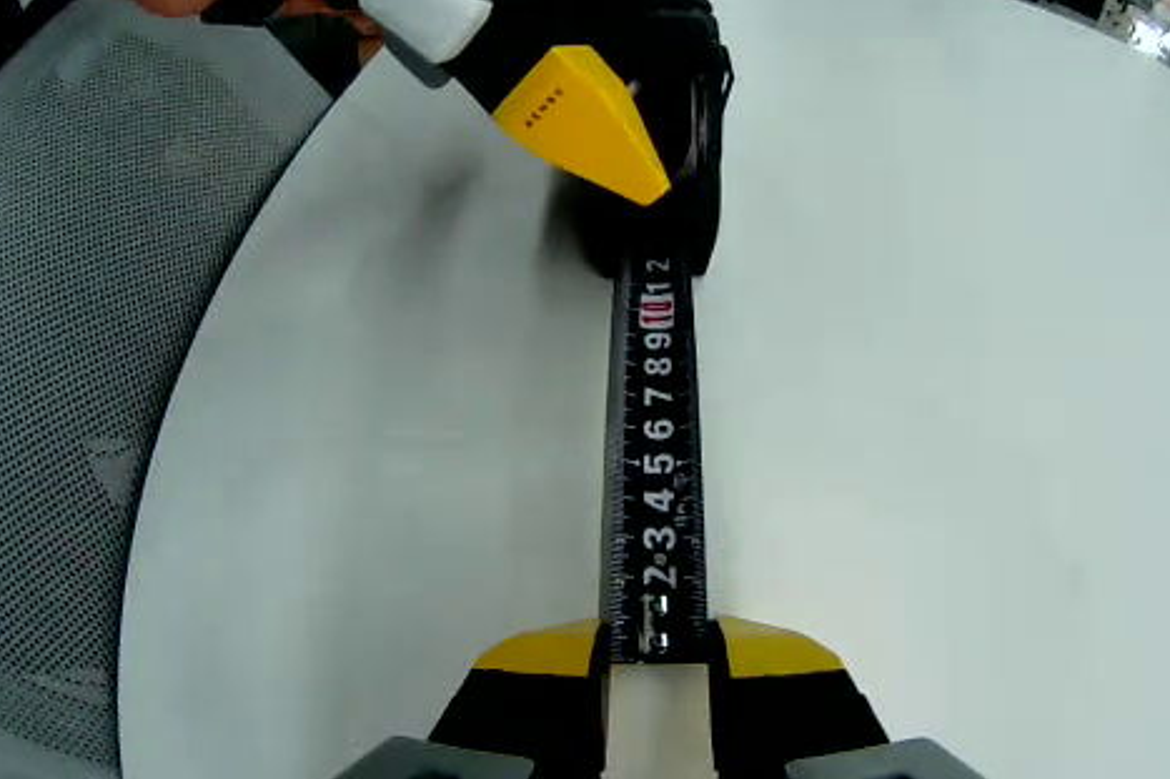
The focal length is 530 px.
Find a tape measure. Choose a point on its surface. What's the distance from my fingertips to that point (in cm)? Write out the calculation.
Where the fingertips would meet: at (659, 614), depth ≈ 12.5 cm
Tape measure: at (655, 544), depth ≈ 11.7 cm
Ahead = object depth - fingertip depth = 11.7 - 12.5 = -0.8 cm
Right of the fingertips ≈ -0.1 cm
Down from the fingertips ≈ -2.2 cm
Straight-line distance = sqrt(ahead^2 + right^2 + down^2) = sqrt((-0.8)^2 + (-0.1)^2 + (-2.2)^2) = 2.3 cm
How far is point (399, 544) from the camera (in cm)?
14.0
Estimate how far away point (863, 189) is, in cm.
20.5
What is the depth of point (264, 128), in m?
0.256
